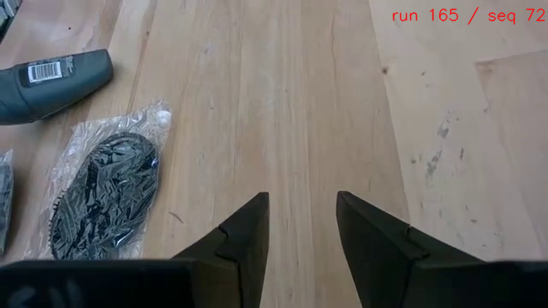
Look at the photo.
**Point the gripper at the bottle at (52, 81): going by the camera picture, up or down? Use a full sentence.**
In the wrist camera frame, the gripper points at the bottle at (52, 81) by going up.

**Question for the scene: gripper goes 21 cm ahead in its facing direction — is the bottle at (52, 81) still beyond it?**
no

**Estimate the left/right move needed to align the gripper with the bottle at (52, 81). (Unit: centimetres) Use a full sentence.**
The lateral move that lines the hand up with the bottle at (52, 81) is 19.0 cm to the left.

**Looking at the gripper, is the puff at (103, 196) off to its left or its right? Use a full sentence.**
With the gripper as reference, the puff at (103, 196) sits to the left.

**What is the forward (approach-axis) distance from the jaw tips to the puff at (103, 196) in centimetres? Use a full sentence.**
The gripper's remaining advance to be level with the puff at (103, 196) is 7.4 cm.

